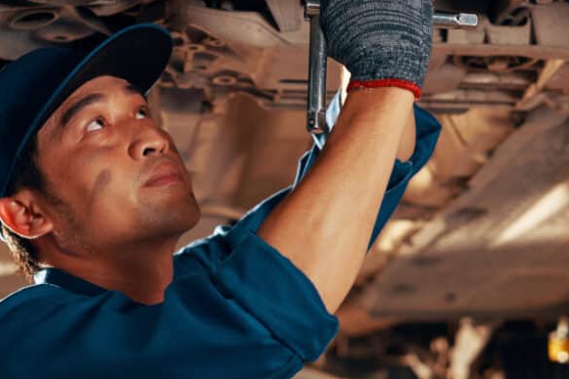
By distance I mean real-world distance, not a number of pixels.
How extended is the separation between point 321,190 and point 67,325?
0.35 metres

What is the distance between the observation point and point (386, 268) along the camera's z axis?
14.5 feet

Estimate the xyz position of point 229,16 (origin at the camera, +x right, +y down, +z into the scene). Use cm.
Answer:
(-11, -36, 238)

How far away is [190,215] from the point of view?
172cm

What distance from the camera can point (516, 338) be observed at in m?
5.57

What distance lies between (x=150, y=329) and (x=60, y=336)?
12 centimetres

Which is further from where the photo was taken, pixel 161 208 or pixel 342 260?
pixel 161 208

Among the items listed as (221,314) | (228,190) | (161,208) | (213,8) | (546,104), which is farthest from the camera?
(228,190)

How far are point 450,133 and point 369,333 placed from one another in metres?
2.62

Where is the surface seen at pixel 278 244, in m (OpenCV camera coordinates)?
(-0.01, 0.07, 1.41)

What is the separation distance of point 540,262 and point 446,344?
183cm

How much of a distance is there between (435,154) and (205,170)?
2.32ft

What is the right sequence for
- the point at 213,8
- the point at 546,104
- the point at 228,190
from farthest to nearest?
1. the point at 228,190
2. the point at 546,104
3. the point at 213,8

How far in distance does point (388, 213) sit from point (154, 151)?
387 mm

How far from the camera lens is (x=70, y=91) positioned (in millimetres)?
1862

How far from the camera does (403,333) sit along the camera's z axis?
6.04 m

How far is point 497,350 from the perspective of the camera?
5616 millimetres

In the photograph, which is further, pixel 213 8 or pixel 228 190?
pixel 228 190

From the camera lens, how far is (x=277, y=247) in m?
1.41

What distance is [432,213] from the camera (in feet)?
12.7

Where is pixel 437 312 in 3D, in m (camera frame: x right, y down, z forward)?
(0.65, 0.53, 4.95)

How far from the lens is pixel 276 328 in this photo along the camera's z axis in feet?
4.44

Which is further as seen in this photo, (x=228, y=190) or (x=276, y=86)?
(x=228, y=190)
